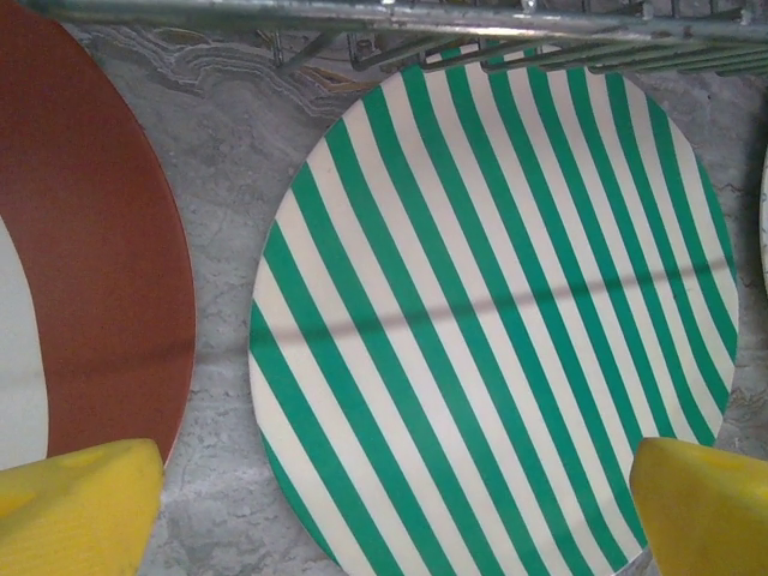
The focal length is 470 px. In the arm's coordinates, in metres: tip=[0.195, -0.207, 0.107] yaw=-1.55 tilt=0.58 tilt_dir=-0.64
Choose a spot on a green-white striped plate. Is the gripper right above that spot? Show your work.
Green-white striped plate: pixel (495, 294)
Spot straight below the gripper: (307, 381)
Gap right in the image ≈ 0.082 m
Gap up in the image ≈ 0.032 m
Image right, in the arm's axes = (cos(yaw), sin(yaw)) = (cos(-1.55), sin(-1.55)) = (0.021, -1.000)
Image up, in the arm's axes = (-sin(yaw), cos(yaw)) = (1.000, 0.021)
Move = gap right × image right + gap up × image up = 0.082 × (0.021, -1.000) + 0.032 × (1.000, 0.021) = (0.034, -0.081) m
Goal = tip + move = (0.195, -0.207) + (0.034, -0.081) = (0.229, -0.288) m
Distance to move = √(0.034² + (-0.081)²) = 0.088 m
Lined up (within 0.02 m)? 0.088 ≥ 0.02, so no
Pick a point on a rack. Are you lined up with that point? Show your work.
Rack: pixel (713, 36)
Spot straight below the gripper: (307, 381)
Gap right in the image ≈ 0.077 m
Gap up in the image ≈ 0.094 m
Image right, in the arm's axes = (cos(yaw), sin(yaw)) = (cos(-1.55), sin(-1.55)) = (0.021, -1.000)
Image up, in the arm's axes = (-sin(yaw), cos(yaw)) = (1.000, 0.021)
Move = gap right × image right + gap up × image up = 0.077 × (0.021, -1.000) + 0.094 × (1.000, 0.021) = (0.096, -0.075) m
Goal = tip + move = (0.195, -0.207) + (0.096, -0.075) = (0.291, -0.282) m
Distance to move = √(0.096² + (-0.075)²) = 0.122 m
Lined up (within 0.02 m)? 0.122 ≥ 0.02, so no
